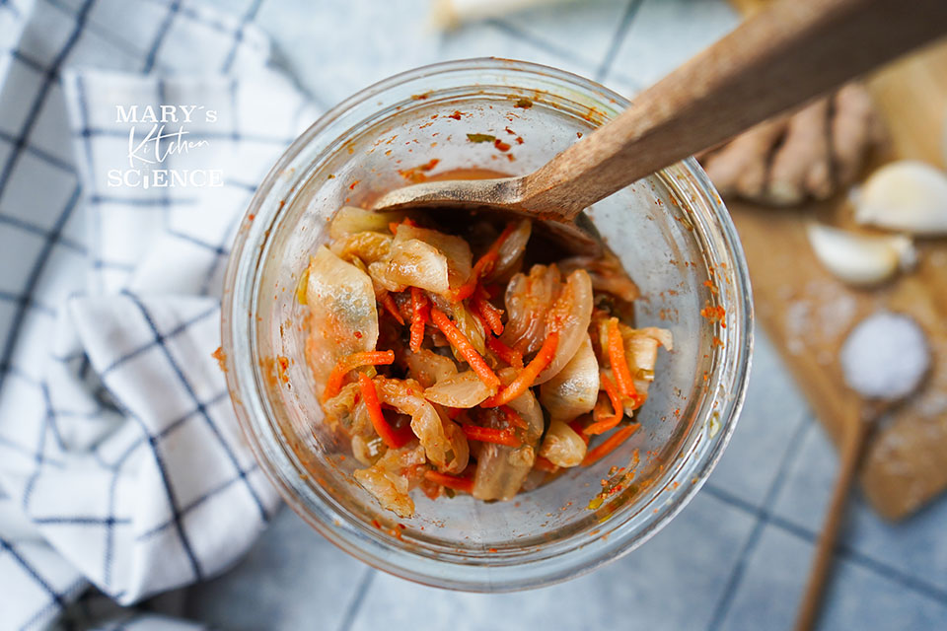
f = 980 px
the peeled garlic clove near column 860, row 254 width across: 0.015 meters.
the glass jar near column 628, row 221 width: 0.112 meters.
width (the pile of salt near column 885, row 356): 0.027 meters.
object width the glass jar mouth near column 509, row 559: 0.112 meters.
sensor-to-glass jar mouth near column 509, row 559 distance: 0.206 meters.
